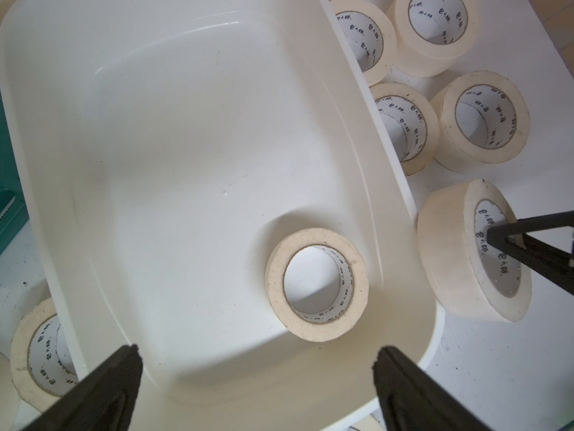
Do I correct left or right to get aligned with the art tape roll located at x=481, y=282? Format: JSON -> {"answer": "right"}
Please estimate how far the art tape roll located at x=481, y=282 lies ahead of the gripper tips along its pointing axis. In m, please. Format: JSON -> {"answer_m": 0.089}
